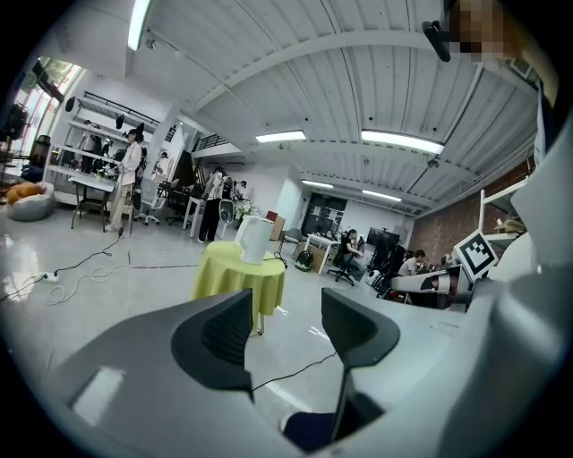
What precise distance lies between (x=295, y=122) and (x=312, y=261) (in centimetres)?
284.1

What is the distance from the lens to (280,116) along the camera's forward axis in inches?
86.06

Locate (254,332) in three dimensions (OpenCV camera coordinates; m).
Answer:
(-0.255, 0.830, 0.888)

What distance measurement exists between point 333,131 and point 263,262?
268.7cm

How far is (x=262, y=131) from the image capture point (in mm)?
2873

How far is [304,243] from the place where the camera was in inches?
121.12

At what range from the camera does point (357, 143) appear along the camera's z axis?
7.393 ft

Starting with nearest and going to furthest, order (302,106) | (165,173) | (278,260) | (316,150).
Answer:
(278,260) → (302,106) → (316,150) → (165,173)

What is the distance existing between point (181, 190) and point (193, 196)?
0.837 metres

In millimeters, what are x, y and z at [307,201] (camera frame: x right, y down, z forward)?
(809, -1010, 5285)

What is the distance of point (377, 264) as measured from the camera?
13.520 ft

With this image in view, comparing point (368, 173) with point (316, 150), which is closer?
point (316, 150)

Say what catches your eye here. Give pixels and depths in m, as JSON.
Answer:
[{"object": "kettle", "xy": [254, 239], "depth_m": 0.685}, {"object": "table", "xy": [237, 275], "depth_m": 0.577}]

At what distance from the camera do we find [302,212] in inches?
206.66

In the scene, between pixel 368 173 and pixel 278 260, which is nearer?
pixel 278 260

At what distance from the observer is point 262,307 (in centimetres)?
66.4

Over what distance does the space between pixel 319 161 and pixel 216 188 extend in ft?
9.359

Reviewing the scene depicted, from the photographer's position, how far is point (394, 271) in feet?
7.323
